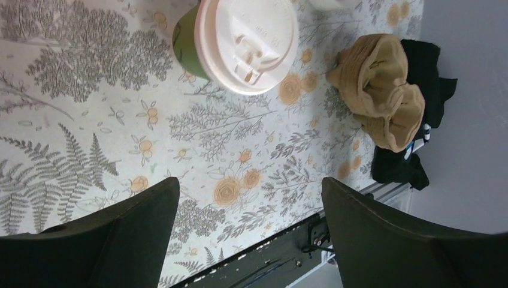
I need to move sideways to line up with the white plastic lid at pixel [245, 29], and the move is 0.5 cm left.
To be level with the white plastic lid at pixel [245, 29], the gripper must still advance 10.2 cm.
